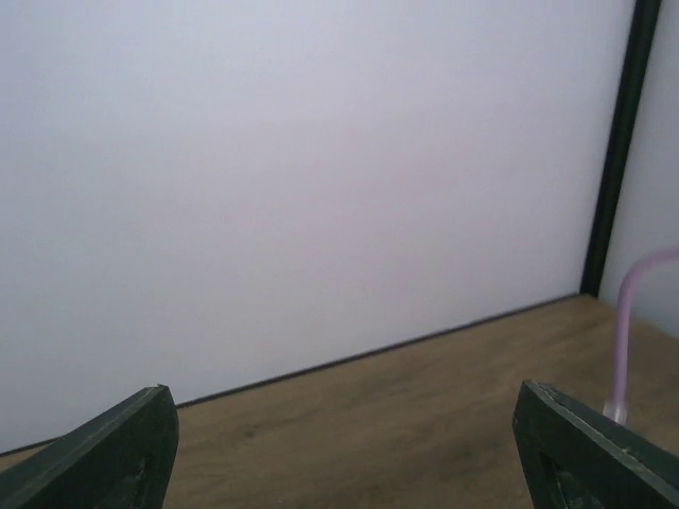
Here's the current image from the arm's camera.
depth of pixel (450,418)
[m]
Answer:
About 0.582 metres.
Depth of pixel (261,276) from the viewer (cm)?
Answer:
About 63.8 centimetres.
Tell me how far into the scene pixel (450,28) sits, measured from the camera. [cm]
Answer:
About 60.8 centimetres.
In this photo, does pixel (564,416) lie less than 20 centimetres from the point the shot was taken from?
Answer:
Yes.
